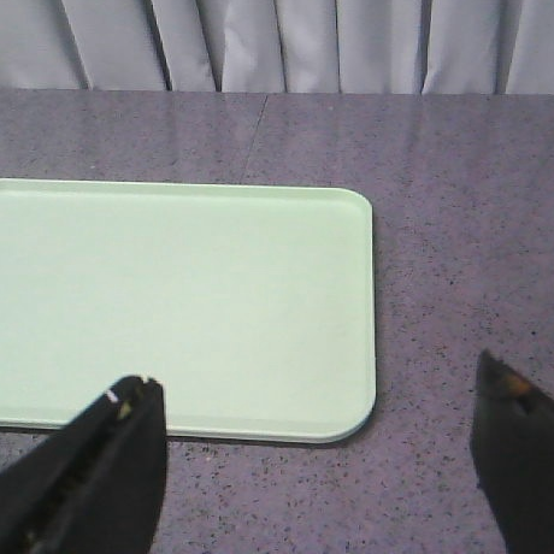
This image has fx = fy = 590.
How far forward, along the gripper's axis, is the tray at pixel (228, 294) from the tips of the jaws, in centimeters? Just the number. 30.3
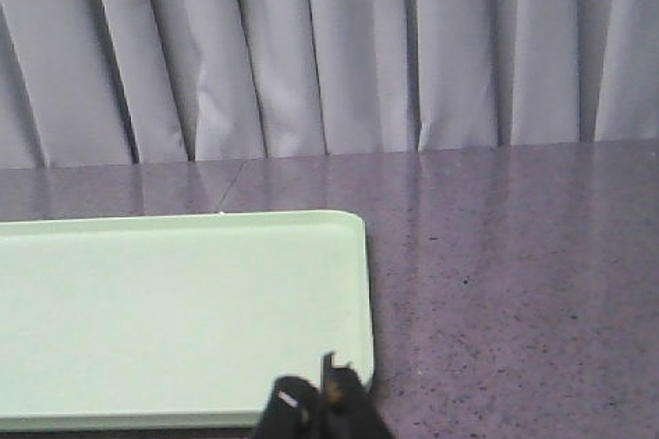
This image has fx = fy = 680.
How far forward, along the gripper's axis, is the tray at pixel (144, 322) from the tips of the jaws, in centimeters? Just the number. 24.9
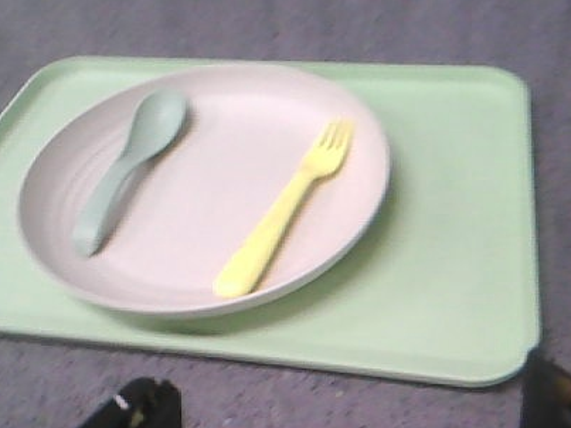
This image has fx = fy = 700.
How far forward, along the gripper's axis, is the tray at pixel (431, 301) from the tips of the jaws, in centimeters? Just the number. 23.8
